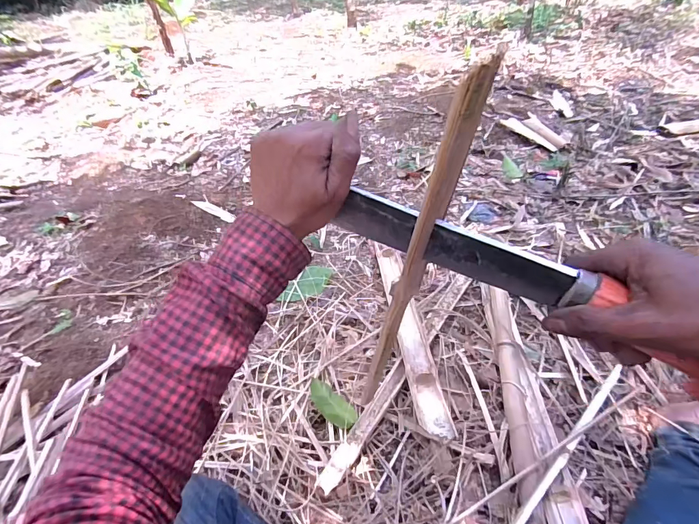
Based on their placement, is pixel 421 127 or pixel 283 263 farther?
pixel 421 127

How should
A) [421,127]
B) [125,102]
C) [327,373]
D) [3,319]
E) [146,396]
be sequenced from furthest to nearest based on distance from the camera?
[125,102]
[421,127]
[3,319]
[327,373]
[146,396]

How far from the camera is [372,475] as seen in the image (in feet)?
2.14

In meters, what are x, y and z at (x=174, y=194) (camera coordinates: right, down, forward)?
(-0.642, -0.246, 1.418)

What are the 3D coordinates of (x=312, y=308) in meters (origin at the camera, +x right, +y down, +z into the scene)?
(-0.091, 0.114, 0.944)

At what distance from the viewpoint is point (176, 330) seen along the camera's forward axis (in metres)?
0.28

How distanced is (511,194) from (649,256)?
118.1cm

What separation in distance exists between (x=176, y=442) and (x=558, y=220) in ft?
4.09

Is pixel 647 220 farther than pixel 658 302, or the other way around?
pixel 647 220

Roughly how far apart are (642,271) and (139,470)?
0.34m

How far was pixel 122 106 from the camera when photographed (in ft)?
7.74

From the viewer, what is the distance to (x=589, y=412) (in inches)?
27.66

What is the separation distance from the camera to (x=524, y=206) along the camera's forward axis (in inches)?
49.36

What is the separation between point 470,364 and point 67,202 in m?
1.58

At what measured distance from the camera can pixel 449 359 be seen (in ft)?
2.58

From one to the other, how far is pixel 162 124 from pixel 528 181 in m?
1.87

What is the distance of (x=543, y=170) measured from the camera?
1454 millimetres

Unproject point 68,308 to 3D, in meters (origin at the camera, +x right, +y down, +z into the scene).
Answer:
(-0.747, 0.124, 1.029)

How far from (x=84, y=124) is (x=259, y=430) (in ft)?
7.35

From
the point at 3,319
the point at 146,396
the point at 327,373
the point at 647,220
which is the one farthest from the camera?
the point at 647,220

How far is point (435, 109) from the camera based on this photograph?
6.279 ft

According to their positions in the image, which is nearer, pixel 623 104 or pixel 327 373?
pixel 327 373

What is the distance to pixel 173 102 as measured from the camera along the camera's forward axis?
7.777 feet
